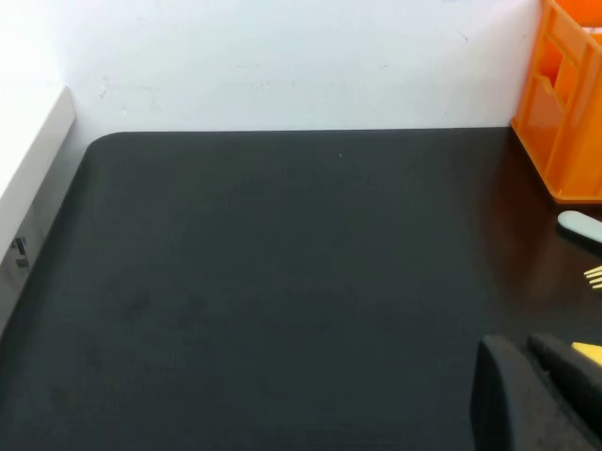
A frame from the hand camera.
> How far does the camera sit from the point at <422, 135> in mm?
574
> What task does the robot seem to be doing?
It may be picking up or sorting utensils, though no grasp is clearly under way.
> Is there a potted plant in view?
No, there isn't.
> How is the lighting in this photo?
The lighting is fairly even, with a bright wall and a dark work surface.
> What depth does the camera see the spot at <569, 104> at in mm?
459
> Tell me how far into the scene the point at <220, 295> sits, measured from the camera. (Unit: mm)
404
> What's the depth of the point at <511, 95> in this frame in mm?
583
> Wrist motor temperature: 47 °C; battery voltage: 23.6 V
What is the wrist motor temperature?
47 °C
